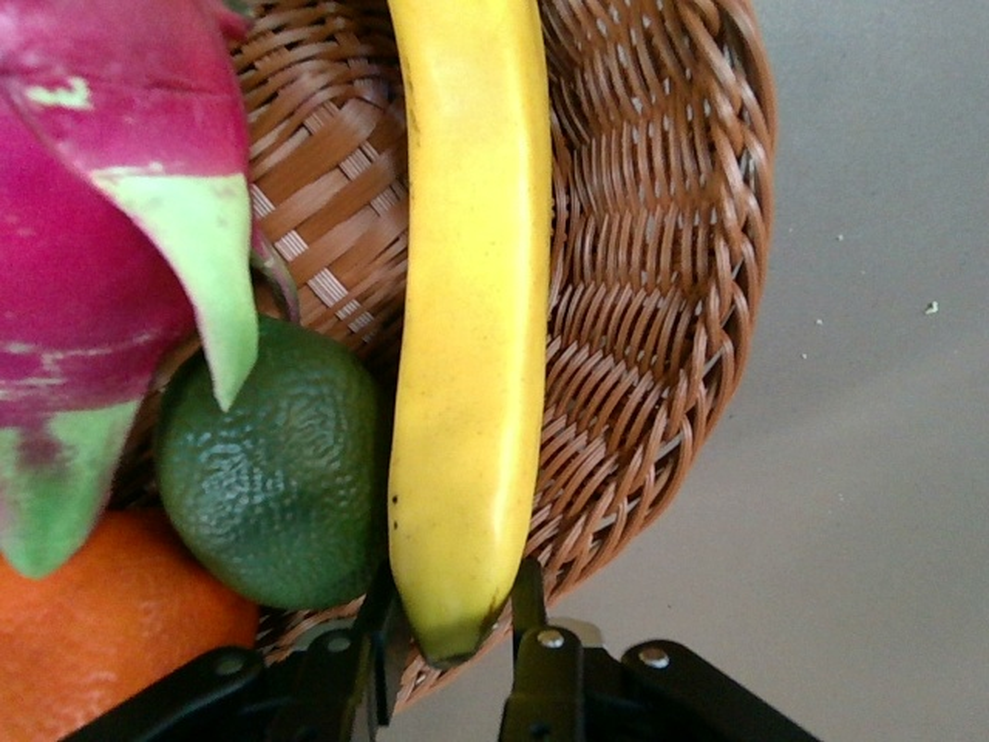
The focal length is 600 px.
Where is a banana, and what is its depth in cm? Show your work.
Position in the image: (472, 57)
Opposite edges: (404, 333), (544, 333)
Size in the image = 544 − 404 = 140 px
Actual size ≈ 3.3 cm
Distance from the camera = focal length × actual size ÷ size in the image = 600 × 3.3 ÷ 140 = 14.1 cm
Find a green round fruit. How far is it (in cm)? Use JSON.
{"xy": [272, 483], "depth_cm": 13.9}
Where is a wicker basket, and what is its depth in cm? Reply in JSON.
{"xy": [660, 85], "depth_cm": 14.8}
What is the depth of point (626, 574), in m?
0.247
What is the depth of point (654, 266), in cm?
16.4
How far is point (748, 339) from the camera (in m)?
0.152
